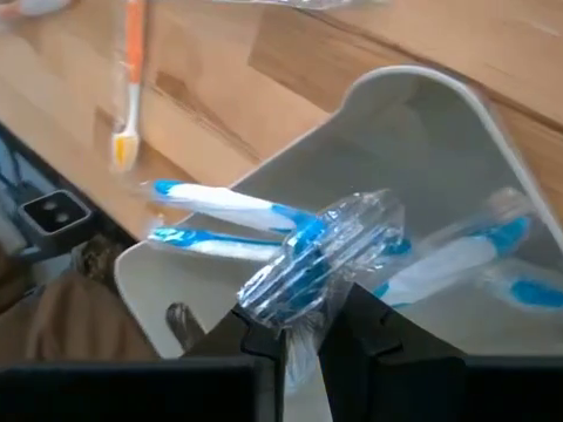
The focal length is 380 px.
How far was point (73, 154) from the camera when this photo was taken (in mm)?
328

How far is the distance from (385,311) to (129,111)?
0.806 ft

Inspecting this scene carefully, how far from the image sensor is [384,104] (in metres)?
0.178

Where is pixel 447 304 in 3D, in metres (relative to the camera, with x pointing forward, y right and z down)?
(0.192, 0.083, 0.047)

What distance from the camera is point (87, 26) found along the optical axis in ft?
0.858

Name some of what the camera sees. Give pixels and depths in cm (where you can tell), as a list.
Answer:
- orange toothbrush (131,82): 25.4 cm
- wrapped blue toothbrush (336,239)
- clear bin (435,141)

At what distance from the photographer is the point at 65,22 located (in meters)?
0.271

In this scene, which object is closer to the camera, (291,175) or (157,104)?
(291,175)

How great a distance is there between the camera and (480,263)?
177mm

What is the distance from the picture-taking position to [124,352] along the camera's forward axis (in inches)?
17.53

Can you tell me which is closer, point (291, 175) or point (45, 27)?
point (291, 175)

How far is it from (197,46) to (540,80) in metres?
0.173

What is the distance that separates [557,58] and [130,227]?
30.4 centimetres

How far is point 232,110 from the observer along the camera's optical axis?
22.7 centimetres

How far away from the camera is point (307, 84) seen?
197 mm

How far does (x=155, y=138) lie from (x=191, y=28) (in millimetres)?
83

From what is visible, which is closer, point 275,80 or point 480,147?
point 480,147

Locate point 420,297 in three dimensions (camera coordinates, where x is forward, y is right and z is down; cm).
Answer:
(15.2, 5.5, 3.4)
